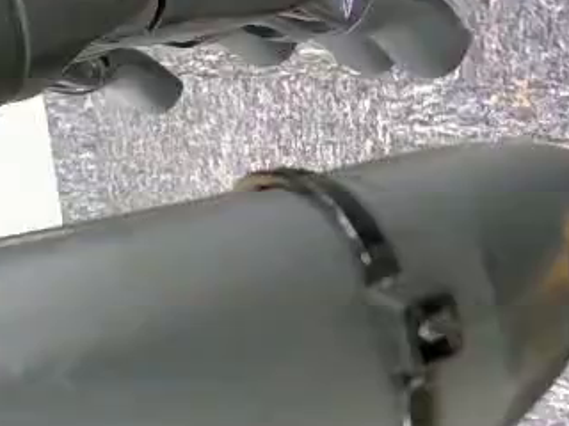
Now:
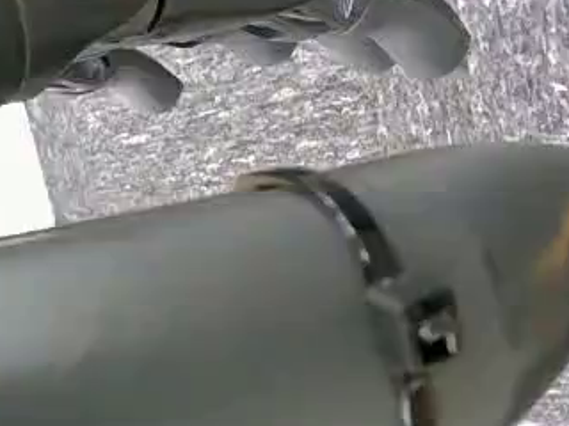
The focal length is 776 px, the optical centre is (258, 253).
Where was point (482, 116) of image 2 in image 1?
[495, 54]
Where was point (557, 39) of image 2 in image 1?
out of view
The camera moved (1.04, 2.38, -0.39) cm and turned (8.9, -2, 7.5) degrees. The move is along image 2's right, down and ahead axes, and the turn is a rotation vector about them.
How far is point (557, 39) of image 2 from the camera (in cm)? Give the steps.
Match in image 1: out of view, so can't triangulate
Depth: about 54.7 cm
